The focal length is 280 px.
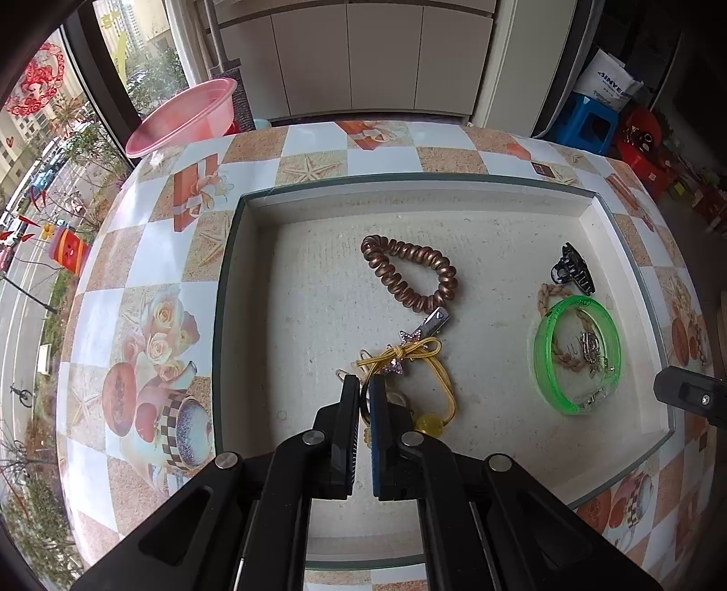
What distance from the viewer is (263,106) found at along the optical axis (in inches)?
37.99

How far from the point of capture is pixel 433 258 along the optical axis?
155mm

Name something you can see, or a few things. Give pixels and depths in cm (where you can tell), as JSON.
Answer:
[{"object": "checked tablecloth", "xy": [150, 291], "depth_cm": 16.4}, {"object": "yellow bead", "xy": [429, 425], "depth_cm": 12.9}, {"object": "brown coil hair tie", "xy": [409, 275]}, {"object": "pink basin", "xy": [181, 116], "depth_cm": 63.2}, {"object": "green bangle", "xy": [573, 355]}, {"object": "shallow grey tray", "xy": [255, 282], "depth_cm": 16.7}]

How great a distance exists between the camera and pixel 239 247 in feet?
0.51

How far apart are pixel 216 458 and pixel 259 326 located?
0.10 meters

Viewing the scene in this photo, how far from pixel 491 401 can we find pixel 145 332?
22.9cm

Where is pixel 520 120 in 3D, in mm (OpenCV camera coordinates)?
(694, -856, 903)

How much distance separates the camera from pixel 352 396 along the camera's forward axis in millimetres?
103

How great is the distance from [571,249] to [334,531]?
237 mm

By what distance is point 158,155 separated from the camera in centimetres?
22.7

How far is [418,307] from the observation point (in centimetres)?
15.2

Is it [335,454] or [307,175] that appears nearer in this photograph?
[335,454]

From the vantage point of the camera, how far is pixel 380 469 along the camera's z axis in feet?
0.23

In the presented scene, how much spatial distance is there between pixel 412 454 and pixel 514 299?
0.427ft

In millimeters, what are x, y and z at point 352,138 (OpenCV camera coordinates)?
(-14, -166, 233)

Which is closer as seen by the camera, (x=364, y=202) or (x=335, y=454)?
(x=335, y=454)

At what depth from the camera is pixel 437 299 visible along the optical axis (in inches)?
5.91
